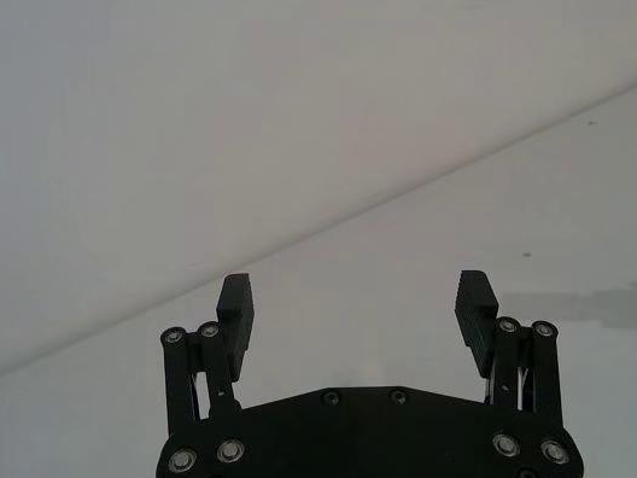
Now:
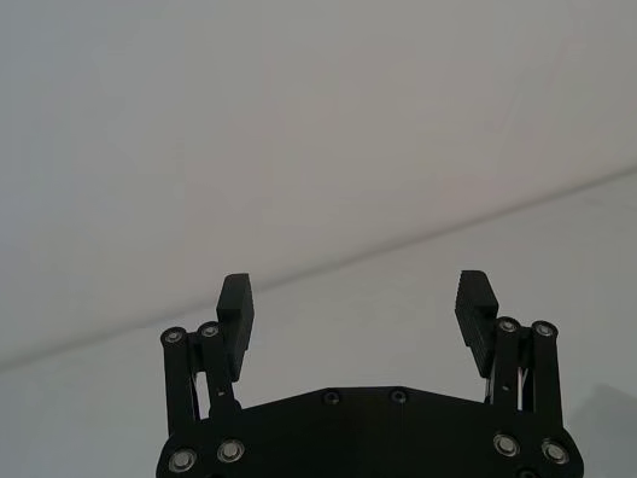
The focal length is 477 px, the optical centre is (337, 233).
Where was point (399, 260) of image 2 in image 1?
[378, 210]
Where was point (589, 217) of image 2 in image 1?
[576, 134]
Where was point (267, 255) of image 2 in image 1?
[233, 223]
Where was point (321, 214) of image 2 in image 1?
[283, 170]
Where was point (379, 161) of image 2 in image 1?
[335, 102]
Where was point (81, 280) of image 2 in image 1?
[33, 274]
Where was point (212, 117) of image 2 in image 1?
[140, 72]
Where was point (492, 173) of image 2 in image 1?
[463, 103]
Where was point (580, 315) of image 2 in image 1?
[577, 223]
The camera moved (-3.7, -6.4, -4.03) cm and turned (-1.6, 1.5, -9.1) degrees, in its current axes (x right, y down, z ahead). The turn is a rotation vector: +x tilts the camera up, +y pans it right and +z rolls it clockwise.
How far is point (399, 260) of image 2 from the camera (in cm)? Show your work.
In image 1: (378, 210)
Lens distortion: small
Corrected for the turn = (378, 210) rotated by (1.6, -1.5, 9.1) degrees = (370, 203)
Parallax in y = 203 - 260 = -57 px
Pixels from centre = 203 - 233 = -30 px
Depth = (focal length * move down - pixels from centre * move ahead) / parallax = (477 * (-6.4) - (-30) * (-4.03)) / (-57) = (-3052.8 - 120.9) / (-57) = -3173.7 / (-57) = 55.7 cm
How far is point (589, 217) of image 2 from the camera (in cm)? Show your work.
In image 1: (576, 134)
Lens distortion: small
Corrected for the turn = (576, 134) rotated by (1.6, -1.5, 9.1) degrees = (575, 159)
Parallax in y = 159 - 217 = -58 px
Pixels from centre = 159 - 233 = -74 px
Depth = (focal length * move down - pixels from centre * move ahead) / parallax = (477 * (-6.4) - (-74) * (-4.03)) / (-58) = (-3052.8 - 298.22) / (-58) = -3351.02 / (-58) = 57.8 cm
